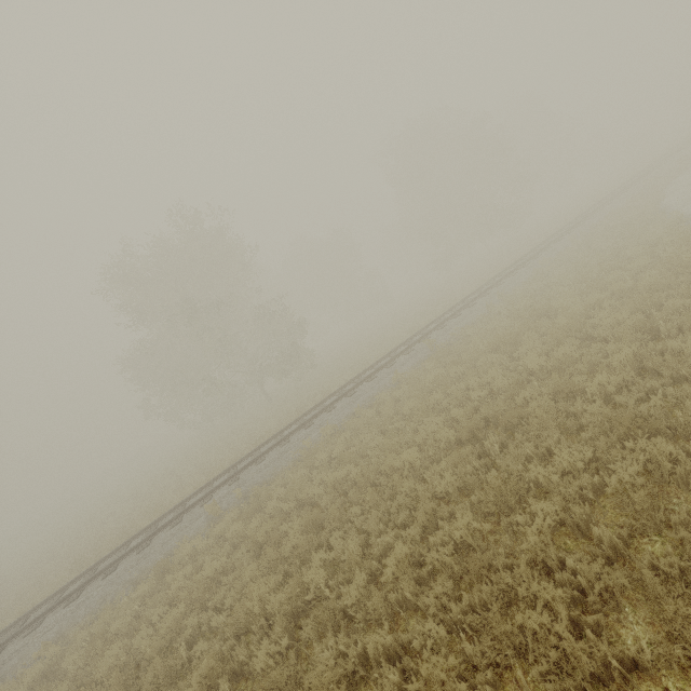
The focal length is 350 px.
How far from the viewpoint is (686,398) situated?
5.43m

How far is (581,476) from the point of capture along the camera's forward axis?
5172 millimetres

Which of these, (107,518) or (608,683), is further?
(107,518)

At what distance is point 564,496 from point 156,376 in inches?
1210

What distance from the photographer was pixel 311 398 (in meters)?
21.3

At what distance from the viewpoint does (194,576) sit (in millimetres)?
8414

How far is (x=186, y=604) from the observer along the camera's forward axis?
316 inches

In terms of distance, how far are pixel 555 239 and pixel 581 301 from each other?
13686mm

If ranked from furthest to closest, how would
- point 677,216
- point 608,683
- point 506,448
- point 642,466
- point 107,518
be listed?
point 107,518
point 677,216
point 506,448
point 642,466
point 608,683

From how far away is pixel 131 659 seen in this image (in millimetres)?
6969

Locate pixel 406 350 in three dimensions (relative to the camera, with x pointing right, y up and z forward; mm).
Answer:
(3101, -247, 17562)

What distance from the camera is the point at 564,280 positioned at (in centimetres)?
1486

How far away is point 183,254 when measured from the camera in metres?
25.9

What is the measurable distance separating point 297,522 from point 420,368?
8.88m

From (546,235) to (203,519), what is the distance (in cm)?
3070

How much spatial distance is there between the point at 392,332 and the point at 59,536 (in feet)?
106

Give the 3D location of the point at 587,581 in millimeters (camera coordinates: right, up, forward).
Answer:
(2784, -2710, 3969)

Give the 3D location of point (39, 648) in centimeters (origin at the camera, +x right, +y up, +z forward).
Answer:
(-907, -897, 1023)

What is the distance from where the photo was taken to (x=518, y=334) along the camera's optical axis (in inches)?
445

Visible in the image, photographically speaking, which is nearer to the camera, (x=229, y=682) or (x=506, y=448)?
(x=229, y=682)

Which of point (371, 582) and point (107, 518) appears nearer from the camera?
point (371, 582)

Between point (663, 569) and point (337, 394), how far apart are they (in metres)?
14.2

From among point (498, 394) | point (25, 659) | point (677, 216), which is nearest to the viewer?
point (498, 394)
